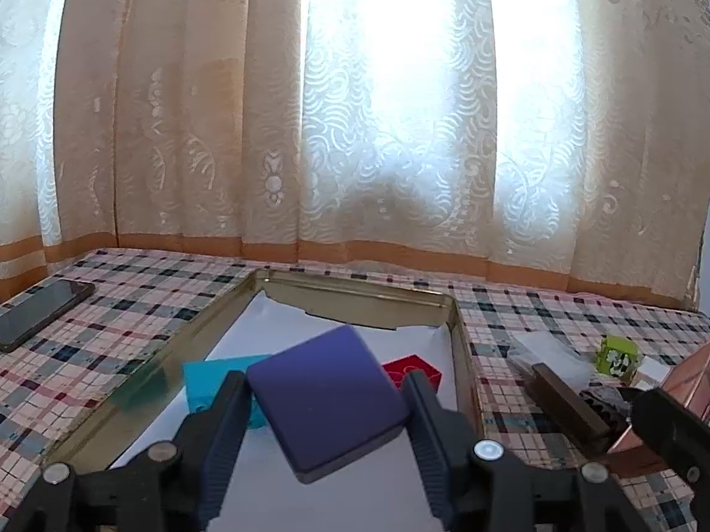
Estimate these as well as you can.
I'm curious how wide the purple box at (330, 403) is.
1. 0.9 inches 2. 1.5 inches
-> 2
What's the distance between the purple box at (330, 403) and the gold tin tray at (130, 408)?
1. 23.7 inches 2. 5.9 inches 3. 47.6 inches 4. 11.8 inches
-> 2
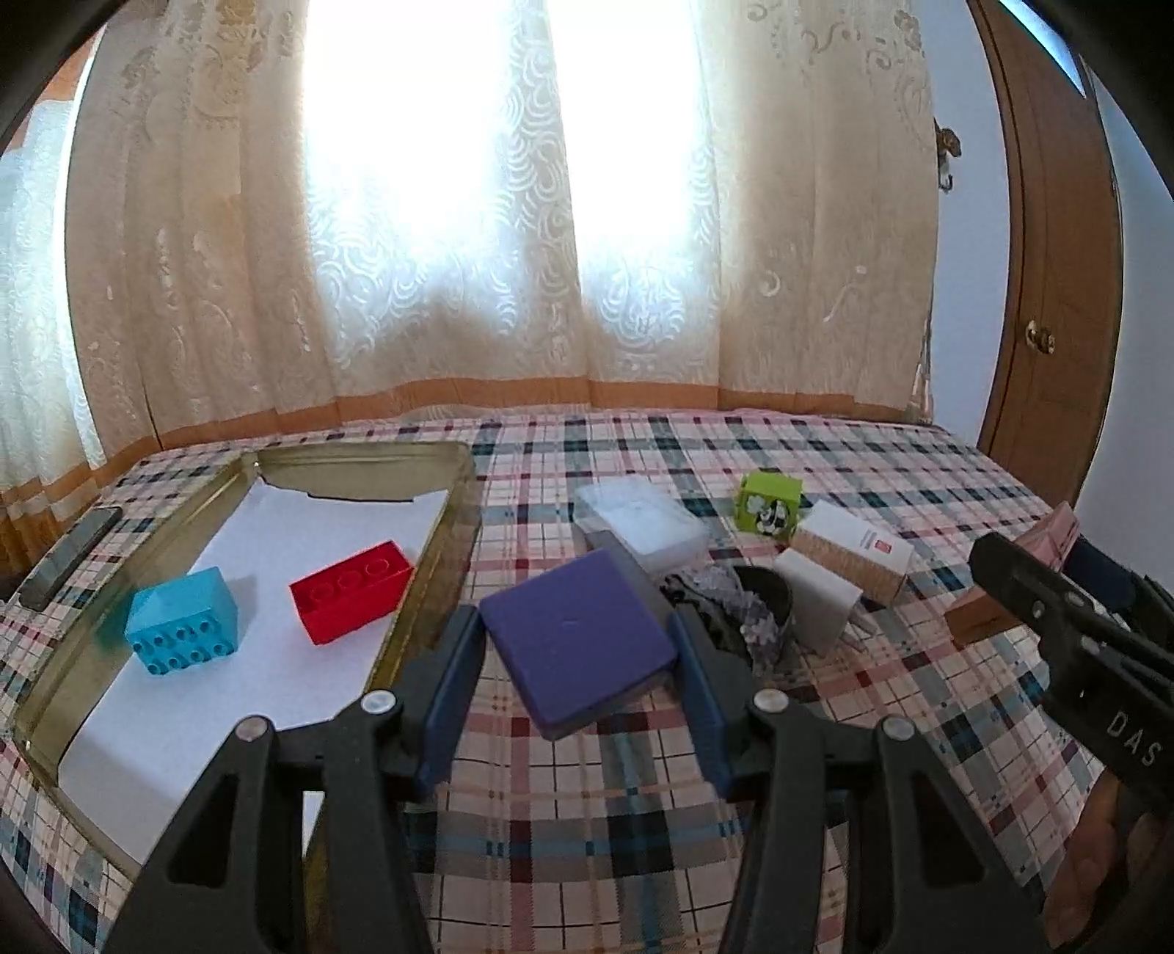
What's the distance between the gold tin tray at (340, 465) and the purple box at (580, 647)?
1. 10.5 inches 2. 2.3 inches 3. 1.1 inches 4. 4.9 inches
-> 1
